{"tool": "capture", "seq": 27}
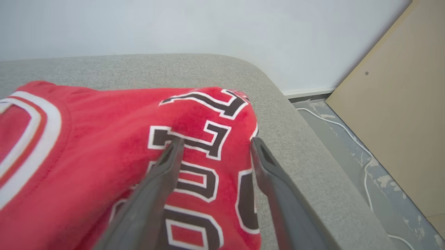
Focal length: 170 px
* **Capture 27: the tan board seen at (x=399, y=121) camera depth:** 603 mm
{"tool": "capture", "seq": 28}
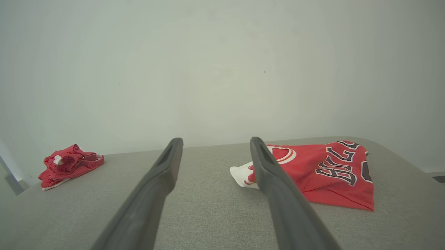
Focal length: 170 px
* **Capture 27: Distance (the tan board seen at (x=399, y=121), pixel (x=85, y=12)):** 946 mm
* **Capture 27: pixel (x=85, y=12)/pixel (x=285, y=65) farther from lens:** Pixel (x=285, y=65)
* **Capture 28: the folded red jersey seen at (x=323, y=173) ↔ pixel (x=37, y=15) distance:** 1087 mm
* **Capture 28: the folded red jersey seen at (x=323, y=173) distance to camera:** 277 mm
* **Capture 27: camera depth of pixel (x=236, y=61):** 266 mm
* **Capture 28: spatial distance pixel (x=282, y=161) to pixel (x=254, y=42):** 426 mm
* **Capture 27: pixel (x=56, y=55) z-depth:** 286 mm
